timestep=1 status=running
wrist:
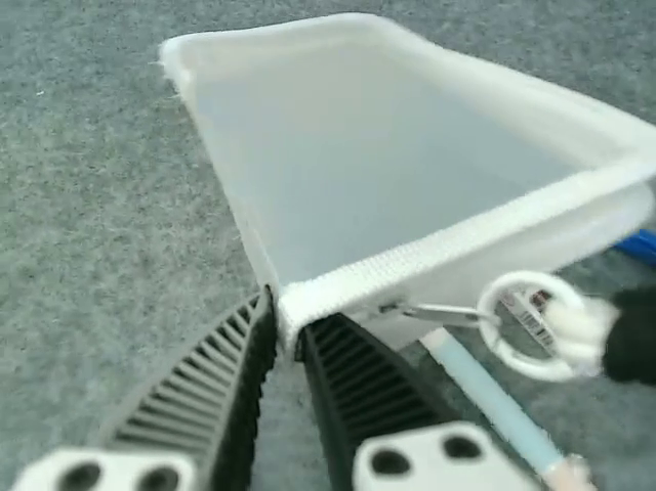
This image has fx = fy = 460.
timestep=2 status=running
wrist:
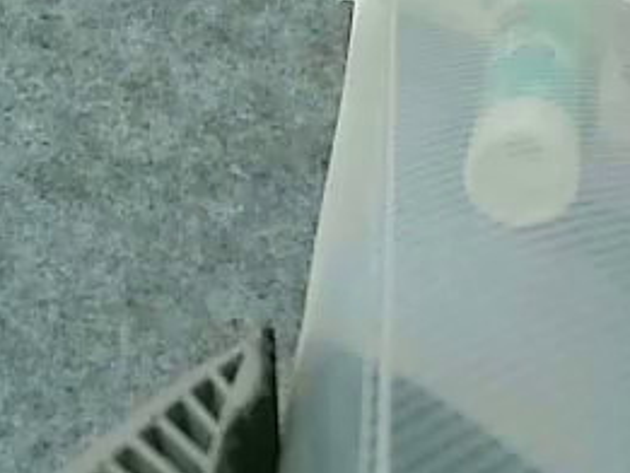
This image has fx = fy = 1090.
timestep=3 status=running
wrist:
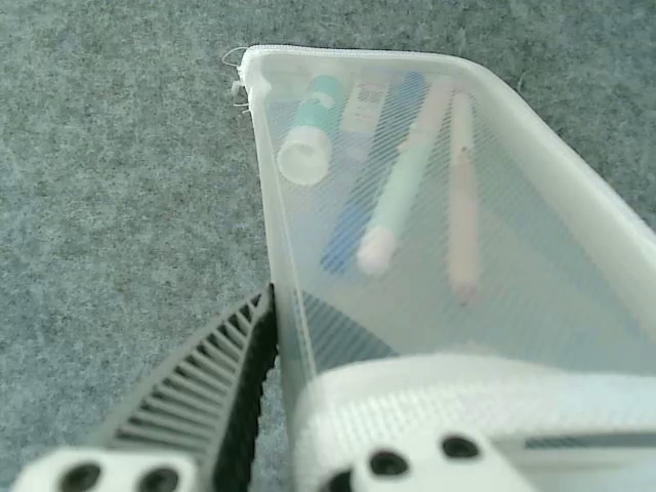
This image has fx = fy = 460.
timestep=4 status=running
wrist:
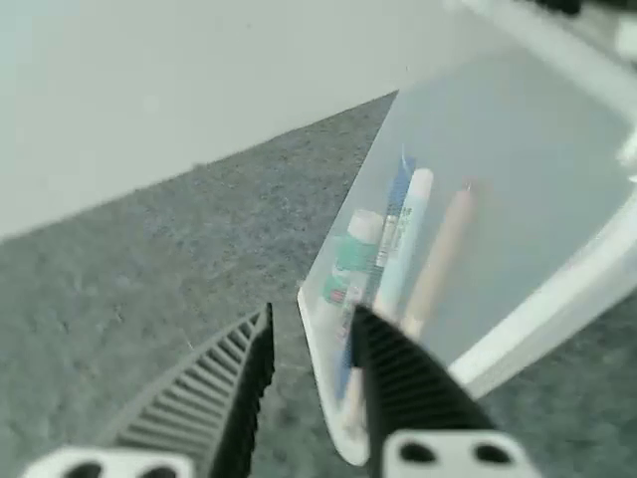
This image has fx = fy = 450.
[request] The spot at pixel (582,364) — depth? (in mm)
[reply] 279 mm
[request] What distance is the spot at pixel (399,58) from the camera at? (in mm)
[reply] 616 mm
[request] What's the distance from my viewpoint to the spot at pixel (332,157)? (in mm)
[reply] 489 mm
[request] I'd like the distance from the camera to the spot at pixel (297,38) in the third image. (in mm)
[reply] 254 mm
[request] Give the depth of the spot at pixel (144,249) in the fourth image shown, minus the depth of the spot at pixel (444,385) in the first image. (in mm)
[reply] 204 mm
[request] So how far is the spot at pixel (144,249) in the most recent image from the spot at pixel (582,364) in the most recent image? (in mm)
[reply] 341 mm
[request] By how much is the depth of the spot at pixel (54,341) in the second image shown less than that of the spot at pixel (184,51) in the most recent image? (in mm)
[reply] 184 mm
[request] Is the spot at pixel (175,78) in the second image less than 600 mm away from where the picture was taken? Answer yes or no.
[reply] yes
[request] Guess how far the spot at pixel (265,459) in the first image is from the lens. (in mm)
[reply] 178 mm
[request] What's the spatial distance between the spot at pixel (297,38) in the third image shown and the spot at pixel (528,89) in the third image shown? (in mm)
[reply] 132 mm
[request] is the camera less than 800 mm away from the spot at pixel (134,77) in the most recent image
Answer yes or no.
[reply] yes
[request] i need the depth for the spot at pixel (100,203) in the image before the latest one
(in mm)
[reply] 241 mm
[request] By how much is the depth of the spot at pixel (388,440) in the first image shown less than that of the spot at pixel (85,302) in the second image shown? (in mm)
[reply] 183 mm
